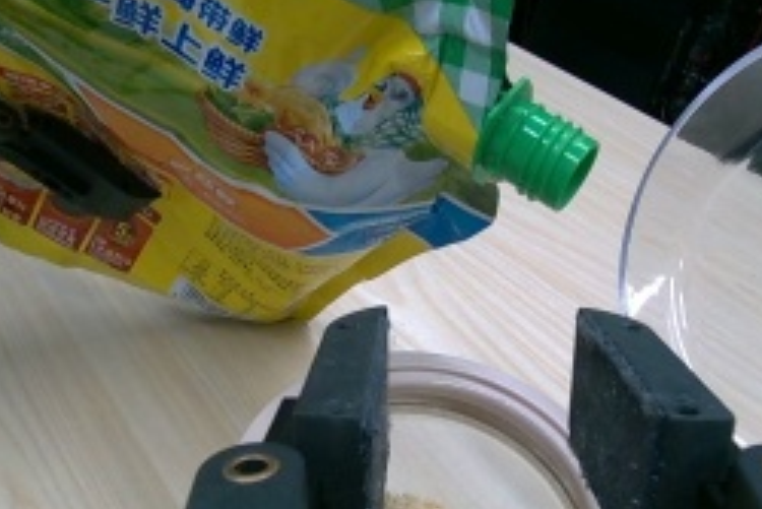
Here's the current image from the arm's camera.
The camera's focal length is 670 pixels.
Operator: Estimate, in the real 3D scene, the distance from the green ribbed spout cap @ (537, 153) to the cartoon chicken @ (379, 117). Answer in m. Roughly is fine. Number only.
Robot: 0.03
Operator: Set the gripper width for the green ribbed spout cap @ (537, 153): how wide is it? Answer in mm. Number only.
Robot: 15
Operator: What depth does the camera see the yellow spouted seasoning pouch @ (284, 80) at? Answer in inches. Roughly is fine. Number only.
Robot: 5
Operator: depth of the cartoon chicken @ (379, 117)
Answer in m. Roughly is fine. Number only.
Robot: 0.14
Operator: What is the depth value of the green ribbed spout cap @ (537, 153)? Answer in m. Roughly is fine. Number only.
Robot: 0.13
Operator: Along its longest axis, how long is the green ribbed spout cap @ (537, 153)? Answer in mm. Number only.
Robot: 22
